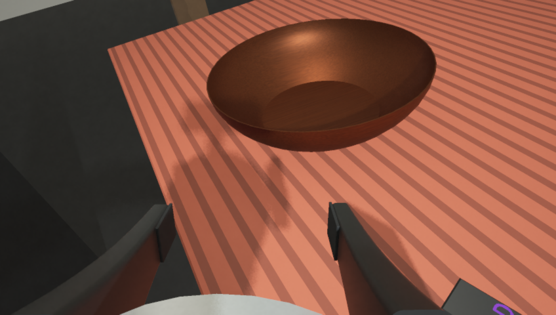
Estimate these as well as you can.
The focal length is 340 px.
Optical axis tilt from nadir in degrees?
48
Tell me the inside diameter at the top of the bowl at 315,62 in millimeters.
252
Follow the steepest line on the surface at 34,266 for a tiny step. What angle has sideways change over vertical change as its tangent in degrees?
0
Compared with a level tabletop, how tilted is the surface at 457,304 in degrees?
0
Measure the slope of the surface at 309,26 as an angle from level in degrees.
81
